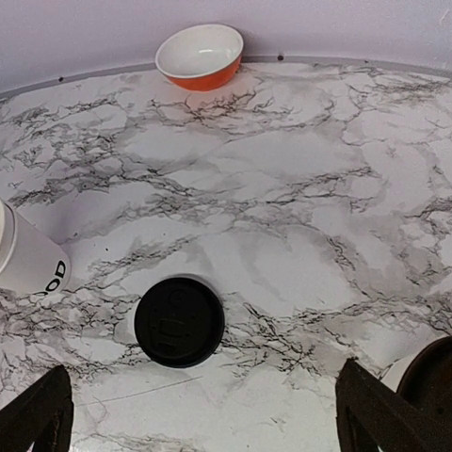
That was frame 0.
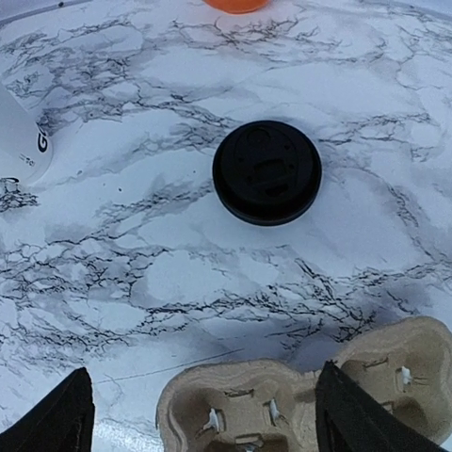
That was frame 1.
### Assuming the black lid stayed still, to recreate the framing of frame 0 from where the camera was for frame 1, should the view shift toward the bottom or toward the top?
Toward the top.

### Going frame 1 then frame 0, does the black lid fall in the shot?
Yes.

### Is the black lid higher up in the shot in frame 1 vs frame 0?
Yes.

